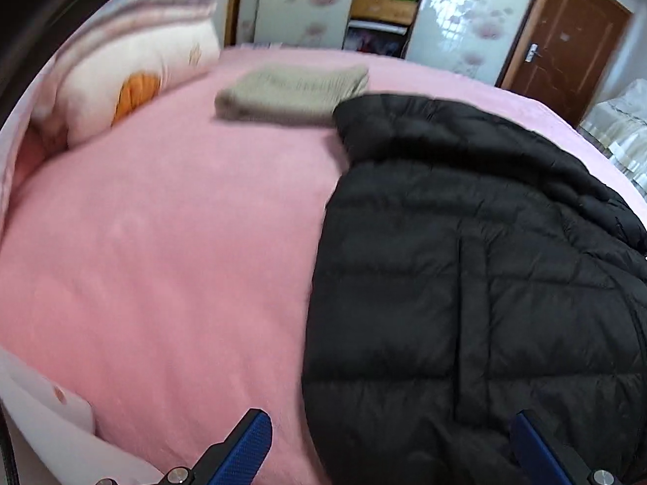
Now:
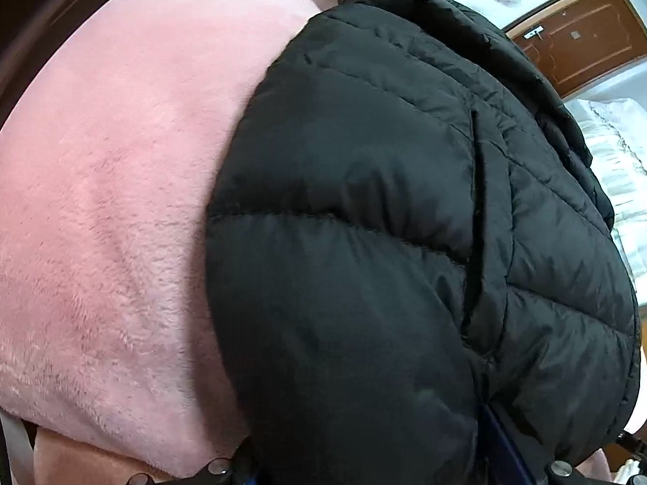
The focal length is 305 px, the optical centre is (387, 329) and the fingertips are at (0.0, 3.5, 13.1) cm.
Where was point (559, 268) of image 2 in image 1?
[533, 353]
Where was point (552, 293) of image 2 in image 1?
[531, 372]
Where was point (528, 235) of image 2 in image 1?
[501, 338]
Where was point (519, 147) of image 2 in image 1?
[501, 256]
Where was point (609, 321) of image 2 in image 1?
[608, 369]
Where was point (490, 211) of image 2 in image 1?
[463, 337]
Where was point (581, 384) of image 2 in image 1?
[573, 432]
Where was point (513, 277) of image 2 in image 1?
[491, 374]
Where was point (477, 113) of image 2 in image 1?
[462, 240]
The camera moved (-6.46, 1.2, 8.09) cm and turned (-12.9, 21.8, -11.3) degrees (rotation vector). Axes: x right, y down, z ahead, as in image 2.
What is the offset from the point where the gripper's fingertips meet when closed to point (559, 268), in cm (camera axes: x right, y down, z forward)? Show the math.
In image 1: (533, 353)
Lens distortion: significant, but it mostly cancels in the depth
Corrected for the turn = (533, 353) rotated by (12.9, -21.8, 11.3) degrees = (407, 299)
Parallax in x = 407 - 559 = -152 px
Pixels from centre = 407 - 387 = 20 px
Depth = (focal length * move right - pixels from centre * move ahead) / parallax = (305 * (-6.46) - 20 * 8.09) / (-152) = (-1970.3 - 161.8) / (-152) = -2132.1 / (-152) = 14.0 cm
Right of the camera: about 9.0 cm
Down from the camera: about -3.2 cm
Offset = (right, down, depth) - fingertips = (9.0, -3.2, 14.0) - (0.0, 3.5, 13.1) = (9.0, -6.7, 0.9) cm
If I closed now, would that point be between the fingertips? no
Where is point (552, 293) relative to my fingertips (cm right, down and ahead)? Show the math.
In image 1: (531, 372)
Lens distortion: significant, but it mostly cancels in the depth
Corrected for the turn = (531, 372) rotated by (12.9, -21.8, 11.3) degrees = (402, 316)
Parallax in x = 402 - 552 = -150 px
Pixels from centre = 402 - 387 = 15 px
Depth = (focal length * move right - pixels from centre * move ahead) / parallax = (305 * (-6.46) - 15 * 8.09) / (-150) = (-1970.3 - 121.35) / (-150) = -2091.65 / (-150) = 13.9 cm
Right of the camera: about 8.4 cm
Down from the camera: about -1.9 cm
Offset = (right, down, depth) - fingertips = (8.4, -1.9, 13.9) - (0.0, 3.5, 13.1) = (8.4, -5.4, 0.8) cm
If I closed now, would that point be between the fingertips? no
